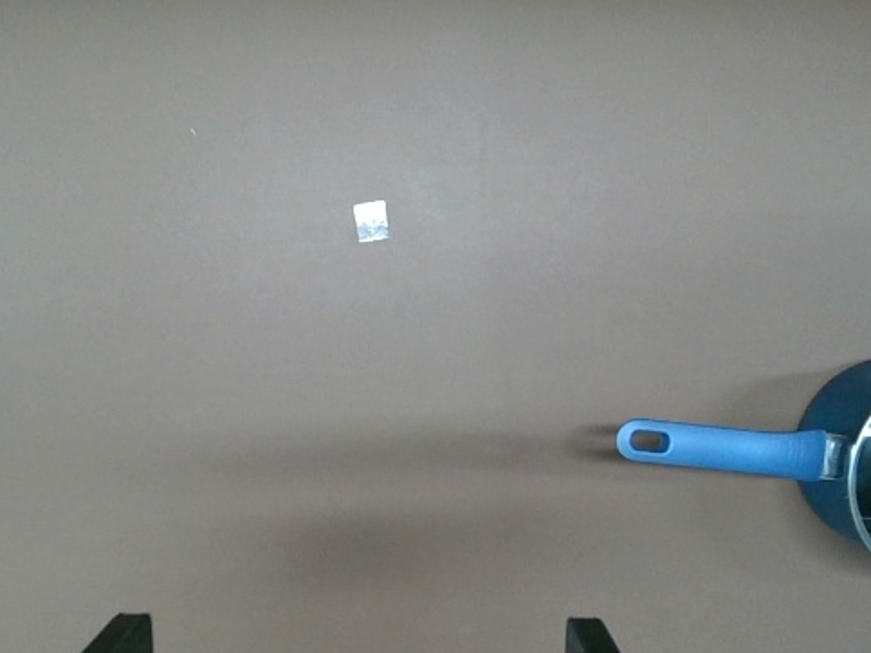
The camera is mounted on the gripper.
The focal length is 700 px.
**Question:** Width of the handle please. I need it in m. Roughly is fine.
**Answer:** 0.03 m

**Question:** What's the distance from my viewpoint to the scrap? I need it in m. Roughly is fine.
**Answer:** 0.56 m

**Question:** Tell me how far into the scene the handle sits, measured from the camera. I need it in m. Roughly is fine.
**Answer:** 0.49 m

